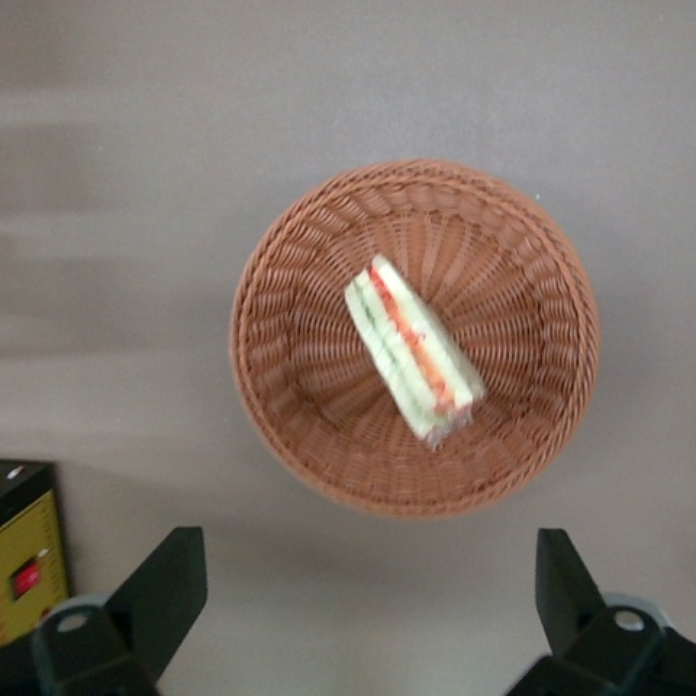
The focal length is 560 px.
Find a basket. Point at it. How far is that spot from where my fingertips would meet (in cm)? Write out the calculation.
Where the fingertips would meet: pixel (375, 535), depth ≈ 16.3 cm
Basket: pixel (473, 245), depth ≈ 46.4 cm
Ahead = object depth − fingertip depth = 46.4 − 16.3 = 30.1 cm
Right of the fingertips ≈ 5.8 cm
Down from the fingertips ≈ -14.3 cm
Straight-line distance = √(ahead² + right² + down²) = √(30.1² + 5.8² + (-14.3)²) = 33.8 cm
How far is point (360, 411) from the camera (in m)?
0.51
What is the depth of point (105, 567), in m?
0.57
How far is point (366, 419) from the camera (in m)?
0.51
